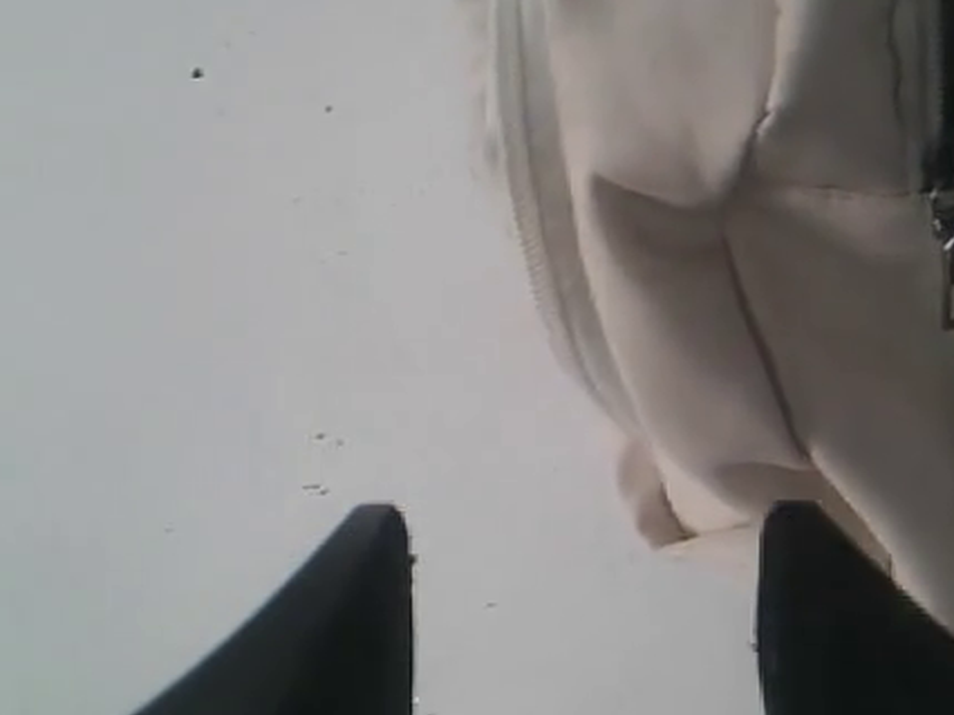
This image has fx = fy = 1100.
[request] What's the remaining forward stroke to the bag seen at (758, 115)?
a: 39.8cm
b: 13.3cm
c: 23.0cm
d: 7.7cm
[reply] b
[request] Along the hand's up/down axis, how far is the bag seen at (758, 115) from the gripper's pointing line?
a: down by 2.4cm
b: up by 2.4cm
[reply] b
